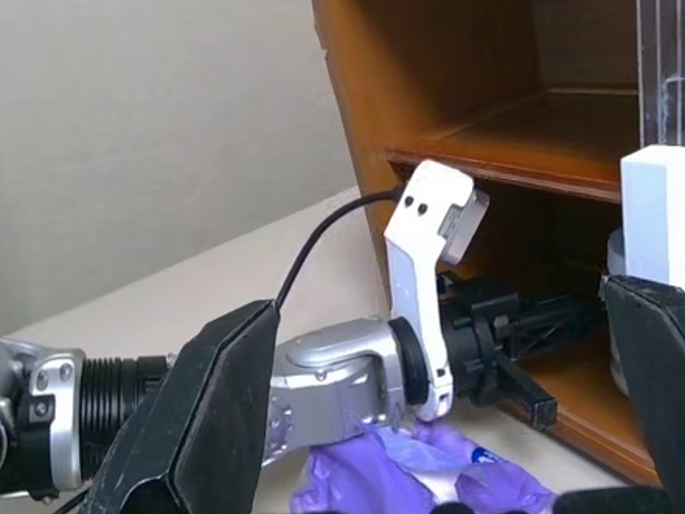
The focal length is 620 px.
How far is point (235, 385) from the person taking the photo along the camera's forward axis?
0.09 metres

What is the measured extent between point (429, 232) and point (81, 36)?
2.330 ft

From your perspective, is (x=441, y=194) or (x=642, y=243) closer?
(x=642, y=243)

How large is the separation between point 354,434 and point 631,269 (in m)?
0.15

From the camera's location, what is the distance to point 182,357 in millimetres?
87

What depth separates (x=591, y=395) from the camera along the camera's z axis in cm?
34.5

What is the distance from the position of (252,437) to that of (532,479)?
0.20 metres

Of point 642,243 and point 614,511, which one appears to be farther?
point 642,243

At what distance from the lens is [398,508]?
24.7 cm

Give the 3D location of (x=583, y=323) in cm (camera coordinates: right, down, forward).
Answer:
(14.6, 4.0, 36.1)

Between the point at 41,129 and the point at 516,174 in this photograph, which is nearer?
the point at 516,174

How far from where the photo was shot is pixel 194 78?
918 millimetres

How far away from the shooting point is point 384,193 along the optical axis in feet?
1.31

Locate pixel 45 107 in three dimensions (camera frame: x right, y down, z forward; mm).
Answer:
(-397, -200, 822)

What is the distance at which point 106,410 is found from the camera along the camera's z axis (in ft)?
0.92

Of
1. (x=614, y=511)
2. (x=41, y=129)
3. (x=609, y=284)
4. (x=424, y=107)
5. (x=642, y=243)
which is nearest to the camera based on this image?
(x=614, y=511)

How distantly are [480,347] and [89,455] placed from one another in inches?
7.90

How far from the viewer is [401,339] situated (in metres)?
0.32

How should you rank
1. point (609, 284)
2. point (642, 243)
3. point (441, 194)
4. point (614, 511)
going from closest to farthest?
point (614, 511) → point (609, 284) → point (642, 243) → point (441, 194)

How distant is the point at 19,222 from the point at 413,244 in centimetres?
71.3

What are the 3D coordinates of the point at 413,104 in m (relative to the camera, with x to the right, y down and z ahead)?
(0.049, -0.104, 0.415)

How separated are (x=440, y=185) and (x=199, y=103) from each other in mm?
700

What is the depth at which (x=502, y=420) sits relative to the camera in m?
0.37
